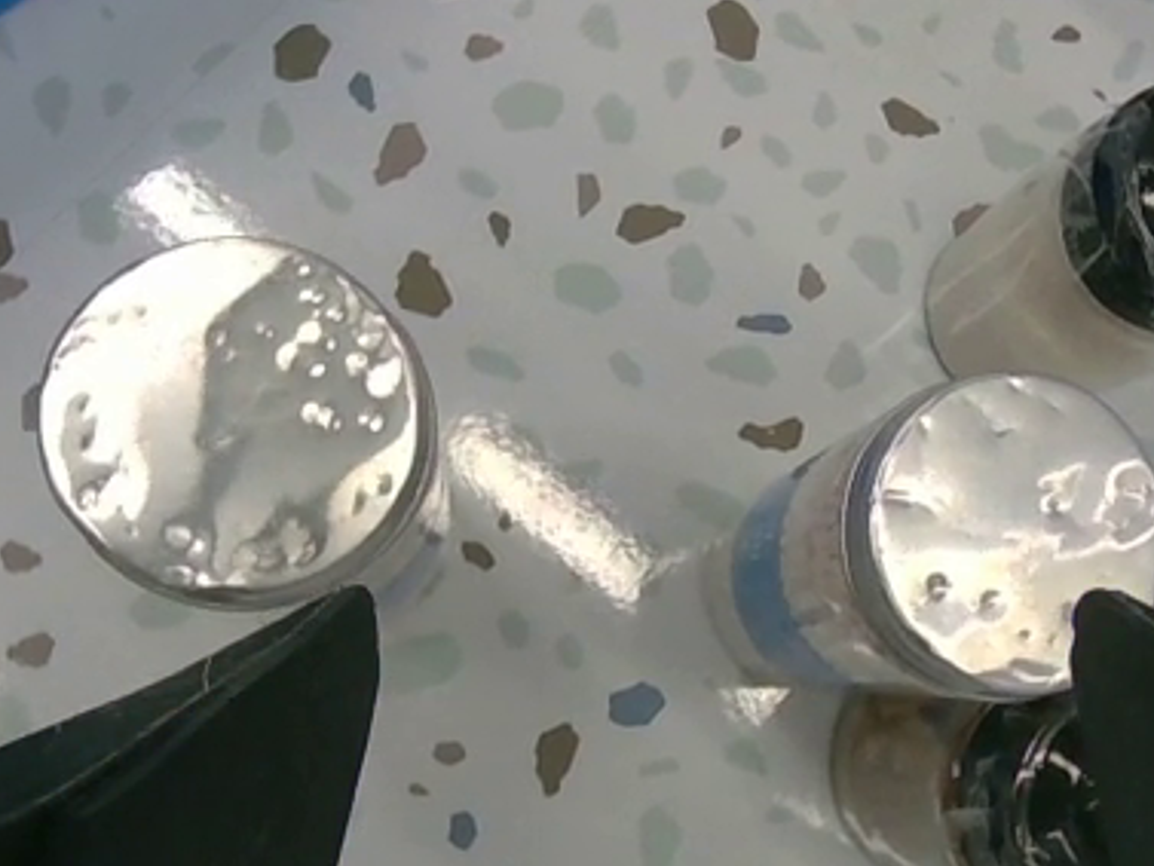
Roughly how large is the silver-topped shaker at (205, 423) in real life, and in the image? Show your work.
Real size ≈ 5.8 cm
Edges: (41, 423), (436, 423)
Size in pixels = 436 - 41 = 395 px
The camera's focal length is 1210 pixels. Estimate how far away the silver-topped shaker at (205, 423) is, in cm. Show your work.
Distance = focal length · real size / size in pixels = 1210 · 5.8 / 395 = 17.8 cm
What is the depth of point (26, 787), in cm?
8.7
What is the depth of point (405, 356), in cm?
19.1
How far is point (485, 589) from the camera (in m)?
0.334
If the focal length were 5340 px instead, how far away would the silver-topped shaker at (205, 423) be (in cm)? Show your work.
Distance = focal length · real size / size in pixels = 5340 · 5.8 / 395 = 78.4 cm
